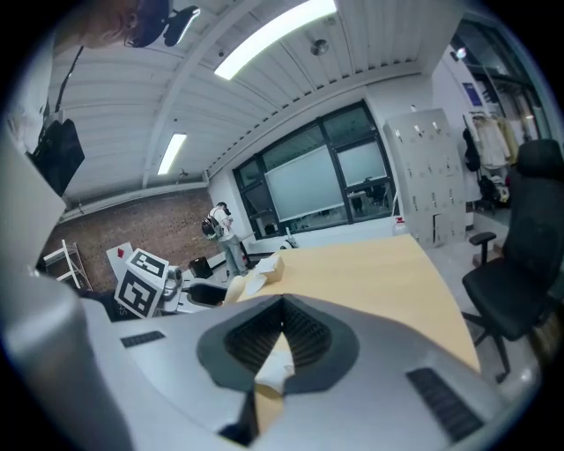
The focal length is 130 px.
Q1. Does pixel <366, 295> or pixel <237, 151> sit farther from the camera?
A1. pixel <237, 151>

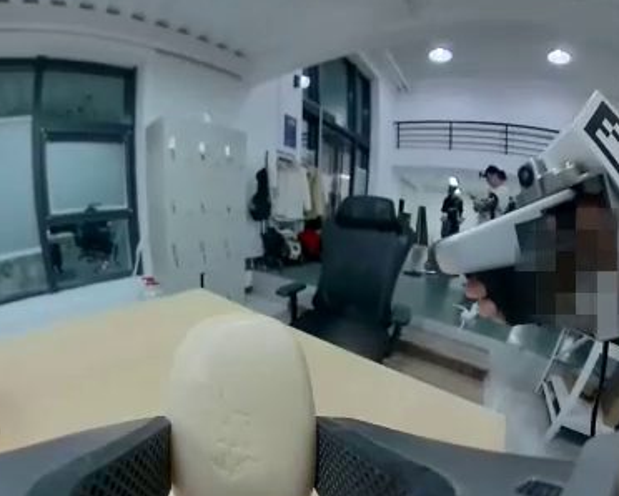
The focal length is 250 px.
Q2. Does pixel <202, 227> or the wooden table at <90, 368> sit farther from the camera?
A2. pixel <202, 227>

